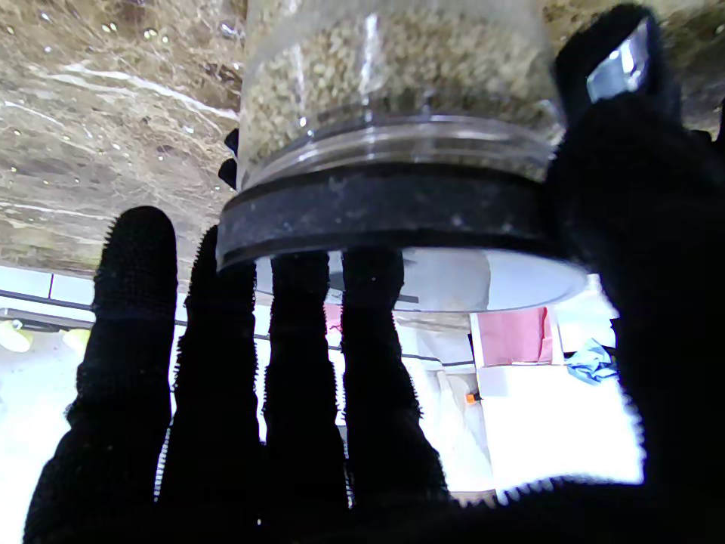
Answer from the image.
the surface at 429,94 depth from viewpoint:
8.0 cm
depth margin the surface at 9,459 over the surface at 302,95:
34.5 cm
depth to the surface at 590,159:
6.9 cm
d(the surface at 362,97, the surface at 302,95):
1.4 cm
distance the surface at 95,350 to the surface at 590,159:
9.8 cm
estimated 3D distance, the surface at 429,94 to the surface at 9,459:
60.9 cm
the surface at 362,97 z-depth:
8.1 cm
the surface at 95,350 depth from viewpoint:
8.0 cm
